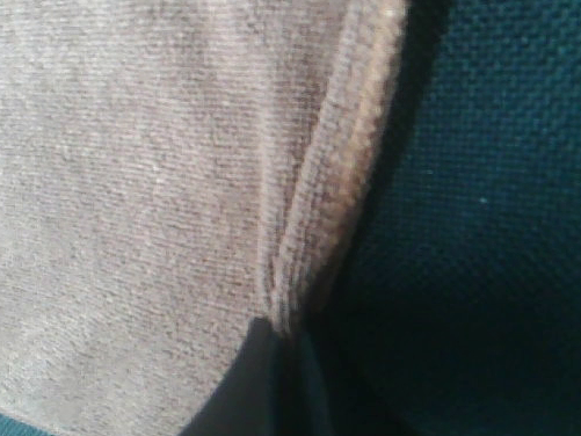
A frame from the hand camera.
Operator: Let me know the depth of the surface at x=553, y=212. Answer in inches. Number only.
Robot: 3.5
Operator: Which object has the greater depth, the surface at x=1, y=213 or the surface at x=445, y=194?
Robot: surface at x=1, y=213
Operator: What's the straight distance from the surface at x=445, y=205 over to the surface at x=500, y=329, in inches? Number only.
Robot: 0.9
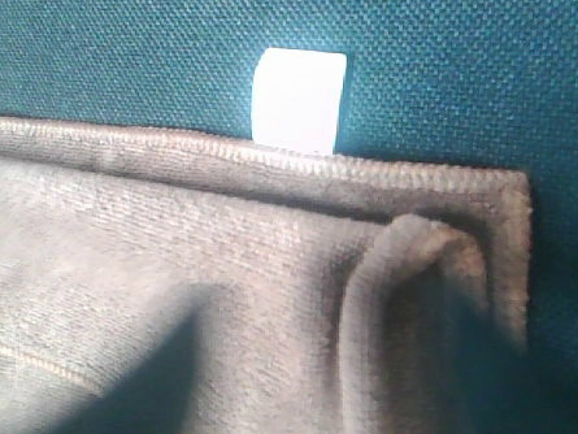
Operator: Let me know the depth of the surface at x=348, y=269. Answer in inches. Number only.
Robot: 5.5
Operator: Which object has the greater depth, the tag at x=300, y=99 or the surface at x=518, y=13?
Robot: tag at x=300, y=99
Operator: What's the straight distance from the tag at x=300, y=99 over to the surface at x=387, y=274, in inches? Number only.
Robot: 2.1
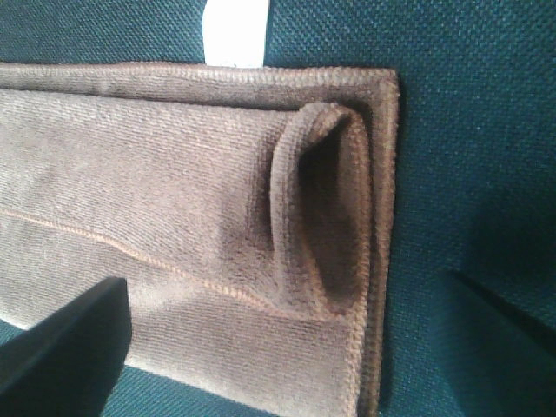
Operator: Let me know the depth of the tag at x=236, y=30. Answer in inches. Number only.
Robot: 5.9
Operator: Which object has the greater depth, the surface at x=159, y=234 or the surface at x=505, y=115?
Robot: surface at x=159, y=234
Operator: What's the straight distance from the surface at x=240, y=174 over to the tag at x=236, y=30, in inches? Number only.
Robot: 2.1
